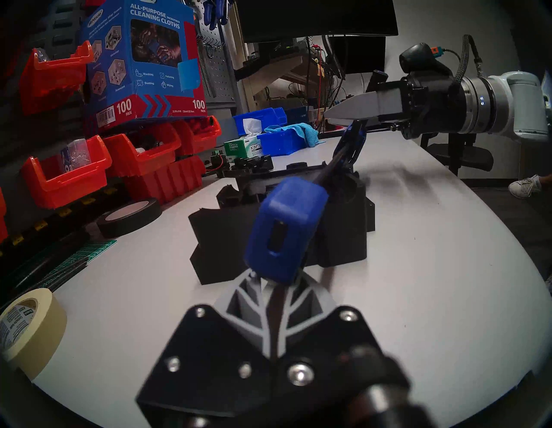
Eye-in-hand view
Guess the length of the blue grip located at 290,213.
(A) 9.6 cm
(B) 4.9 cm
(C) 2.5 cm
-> (B)
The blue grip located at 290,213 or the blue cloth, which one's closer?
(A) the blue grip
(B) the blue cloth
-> (A)
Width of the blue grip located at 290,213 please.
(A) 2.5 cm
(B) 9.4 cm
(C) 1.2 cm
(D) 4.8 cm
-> (A)
